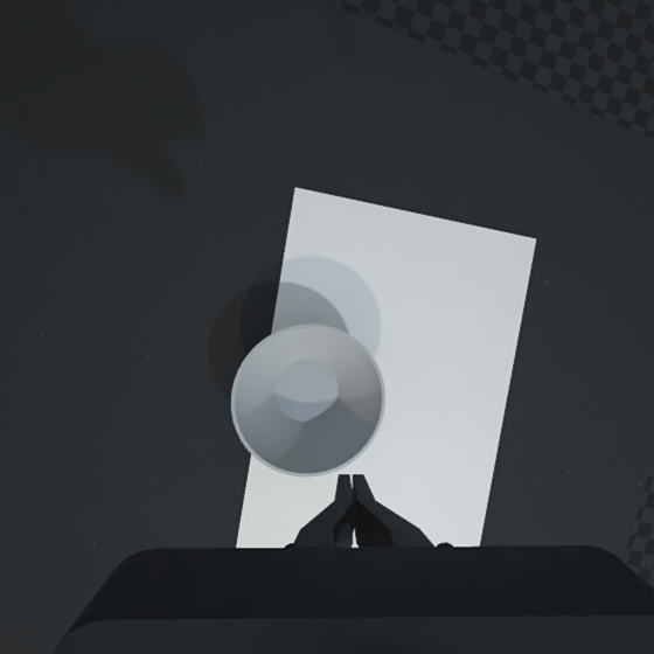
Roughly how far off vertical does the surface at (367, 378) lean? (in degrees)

35

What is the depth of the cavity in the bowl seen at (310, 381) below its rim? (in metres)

0.037

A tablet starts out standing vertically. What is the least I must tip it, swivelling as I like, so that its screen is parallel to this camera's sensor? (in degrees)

82

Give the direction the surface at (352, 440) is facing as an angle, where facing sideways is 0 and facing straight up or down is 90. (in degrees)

34

